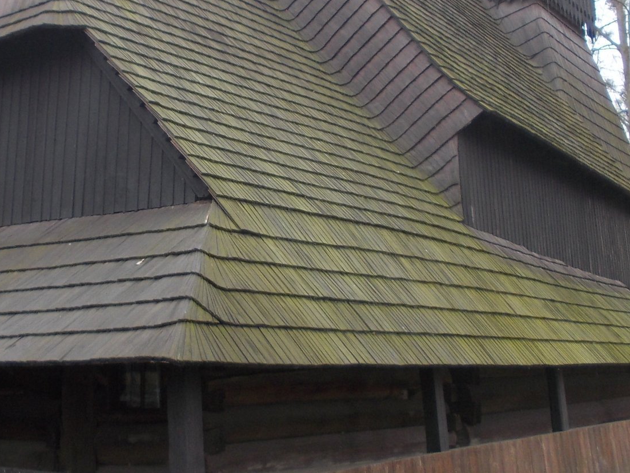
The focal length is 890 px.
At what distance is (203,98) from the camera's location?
7.61 meters

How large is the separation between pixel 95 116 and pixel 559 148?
6.96 metres

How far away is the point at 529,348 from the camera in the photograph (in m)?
8.58

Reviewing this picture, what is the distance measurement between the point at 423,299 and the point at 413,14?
539 cm

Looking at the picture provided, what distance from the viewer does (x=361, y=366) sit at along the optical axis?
6300 mm

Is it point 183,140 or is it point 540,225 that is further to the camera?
point 540,225

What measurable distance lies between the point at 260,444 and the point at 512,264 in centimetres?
426

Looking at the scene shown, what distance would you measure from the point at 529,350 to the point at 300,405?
2.29m

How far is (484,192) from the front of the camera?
34.9 feet

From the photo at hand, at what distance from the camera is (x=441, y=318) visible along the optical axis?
762cm

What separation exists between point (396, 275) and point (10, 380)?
11.2 feet

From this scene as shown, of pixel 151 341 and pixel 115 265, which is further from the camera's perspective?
pixel 115 265

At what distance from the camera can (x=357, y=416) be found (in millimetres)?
8357

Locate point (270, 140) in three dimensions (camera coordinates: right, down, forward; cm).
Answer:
(-40, -86, 793)

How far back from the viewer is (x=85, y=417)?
6.77 meters

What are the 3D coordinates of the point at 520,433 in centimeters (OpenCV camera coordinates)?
(238, 230, 1099)

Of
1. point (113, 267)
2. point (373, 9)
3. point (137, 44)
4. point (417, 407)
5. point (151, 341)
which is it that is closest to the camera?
point (151, 341)

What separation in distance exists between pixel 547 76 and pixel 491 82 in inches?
177

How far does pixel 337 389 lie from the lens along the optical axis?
809cm

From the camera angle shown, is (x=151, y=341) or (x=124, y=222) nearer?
(x=151, y=341)

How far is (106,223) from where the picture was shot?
266 inches

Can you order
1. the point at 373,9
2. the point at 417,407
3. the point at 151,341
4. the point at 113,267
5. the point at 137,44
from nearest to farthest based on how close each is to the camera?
the point at 151,341, the point at 113,267, the point at 137,44, the point at 417,407, the point at 373,9

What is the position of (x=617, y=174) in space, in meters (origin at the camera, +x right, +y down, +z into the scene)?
(4.72, -1.00, 14.64)
